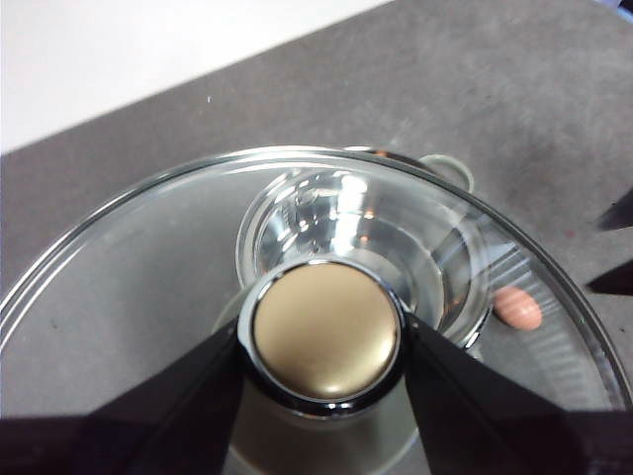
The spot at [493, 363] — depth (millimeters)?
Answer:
It's 498 mm away.
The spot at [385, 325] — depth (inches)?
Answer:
4.2 in from the camera.
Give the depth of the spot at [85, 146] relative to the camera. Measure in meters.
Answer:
Its depth is about 0.644 m.
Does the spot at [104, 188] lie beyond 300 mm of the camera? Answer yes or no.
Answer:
yes
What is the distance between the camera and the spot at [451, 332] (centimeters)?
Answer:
It's about 40.0 cm away.
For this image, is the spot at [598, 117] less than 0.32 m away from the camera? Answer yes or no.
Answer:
no
